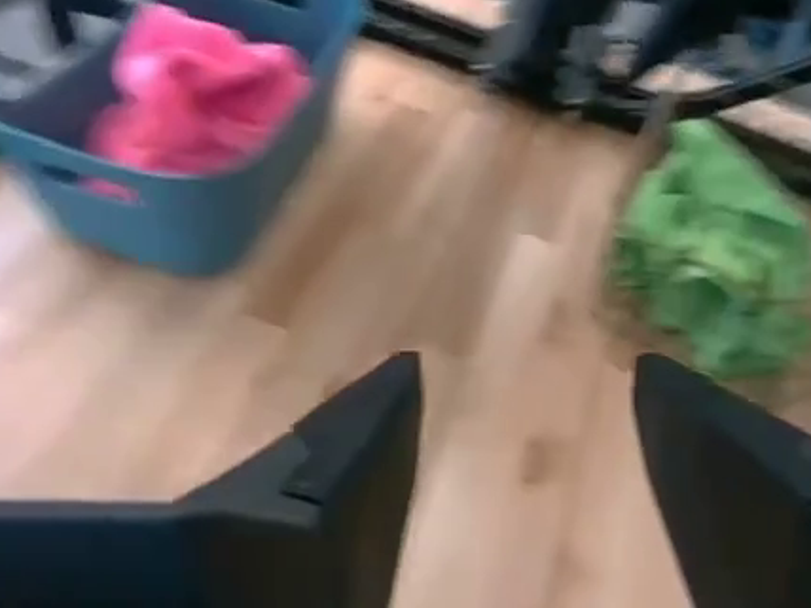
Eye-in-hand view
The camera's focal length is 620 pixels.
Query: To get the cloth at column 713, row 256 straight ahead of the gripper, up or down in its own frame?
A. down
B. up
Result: A.
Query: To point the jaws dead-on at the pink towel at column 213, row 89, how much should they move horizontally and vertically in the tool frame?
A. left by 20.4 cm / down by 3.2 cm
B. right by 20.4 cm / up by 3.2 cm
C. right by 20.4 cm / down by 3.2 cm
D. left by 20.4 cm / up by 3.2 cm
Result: D.
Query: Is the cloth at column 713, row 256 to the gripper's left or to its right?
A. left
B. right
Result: B.
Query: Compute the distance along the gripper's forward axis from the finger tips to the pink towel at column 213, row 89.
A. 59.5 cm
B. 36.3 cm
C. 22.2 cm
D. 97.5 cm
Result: B.
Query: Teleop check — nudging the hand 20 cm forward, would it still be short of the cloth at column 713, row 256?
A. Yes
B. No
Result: A.
